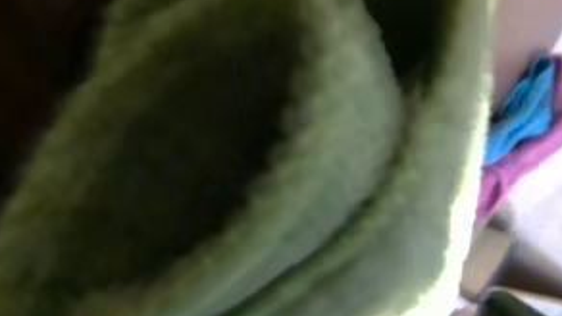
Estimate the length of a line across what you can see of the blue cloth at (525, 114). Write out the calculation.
True size ≈ 11.3 cm
Opposite edges: (494, 163), (555, 71)
Size in the image = √((555 - 494)² + (163 - 71)²) = 110 px
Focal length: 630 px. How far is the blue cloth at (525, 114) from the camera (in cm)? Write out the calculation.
Distance from the camera = focal length × true size / size in the image = 630 × 11.3 / 110 = 64.7 cm
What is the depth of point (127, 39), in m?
0.07
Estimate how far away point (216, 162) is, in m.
0.07
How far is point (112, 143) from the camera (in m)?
0.07
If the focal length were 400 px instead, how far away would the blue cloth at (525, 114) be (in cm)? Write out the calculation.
Distance from the camera = focal length × true size / size in the image = 400 × 11.3 / 110 = 41.1 cm
